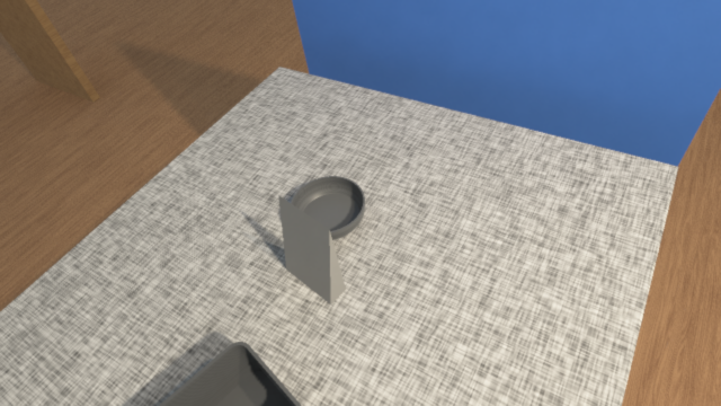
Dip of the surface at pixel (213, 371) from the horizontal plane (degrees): 89 degrees
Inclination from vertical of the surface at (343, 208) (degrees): 90 degrees
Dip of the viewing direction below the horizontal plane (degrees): 48 degrees
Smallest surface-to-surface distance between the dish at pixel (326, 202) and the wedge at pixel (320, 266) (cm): 1.5 centimeters
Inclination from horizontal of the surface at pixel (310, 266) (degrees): 77 degrees
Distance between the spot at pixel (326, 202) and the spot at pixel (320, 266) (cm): 11.3 centimeters
